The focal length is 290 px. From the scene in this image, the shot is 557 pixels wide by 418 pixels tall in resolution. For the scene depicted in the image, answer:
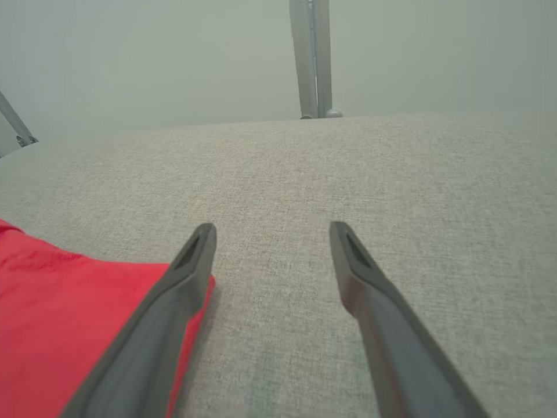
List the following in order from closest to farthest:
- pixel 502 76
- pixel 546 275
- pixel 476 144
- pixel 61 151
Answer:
pixel 546 275 → pixel 476 144 → pixel 61 151 → pixel 502 76

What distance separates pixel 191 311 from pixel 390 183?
7.62 inches

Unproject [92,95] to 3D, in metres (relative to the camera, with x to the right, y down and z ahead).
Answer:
(-0.504, -0.308, 0.734)

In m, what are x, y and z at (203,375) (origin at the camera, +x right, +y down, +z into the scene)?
(-0.038, 0.086, 0.144)

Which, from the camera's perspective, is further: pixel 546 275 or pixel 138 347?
pixel 546 275

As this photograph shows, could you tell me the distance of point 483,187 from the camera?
0.708 feet

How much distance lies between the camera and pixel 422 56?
532 mm

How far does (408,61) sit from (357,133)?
357 millimetres

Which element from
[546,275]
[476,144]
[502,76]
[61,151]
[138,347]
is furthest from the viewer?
[502,76]

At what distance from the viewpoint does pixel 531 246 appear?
0.17 m

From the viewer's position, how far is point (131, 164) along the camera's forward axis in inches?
12.80

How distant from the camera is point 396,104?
0.60 meters

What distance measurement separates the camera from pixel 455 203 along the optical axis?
0.677 ft

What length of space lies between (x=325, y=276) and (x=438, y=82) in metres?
0.55

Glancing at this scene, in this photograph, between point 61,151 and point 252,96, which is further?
point 252,96

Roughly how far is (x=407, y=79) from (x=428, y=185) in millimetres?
438

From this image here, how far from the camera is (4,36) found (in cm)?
66.2

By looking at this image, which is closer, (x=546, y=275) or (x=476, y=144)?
(x=546, y=275)

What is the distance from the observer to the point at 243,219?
0.732 ft

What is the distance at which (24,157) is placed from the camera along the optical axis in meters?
0.42

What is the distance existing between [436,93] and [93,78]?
80.2cm

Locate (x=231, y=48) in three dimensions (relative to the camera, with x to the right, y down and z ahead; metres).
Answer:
(-0.098, -0.332, 0.580)

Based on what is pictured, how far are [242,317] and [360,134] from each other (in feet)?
0.72
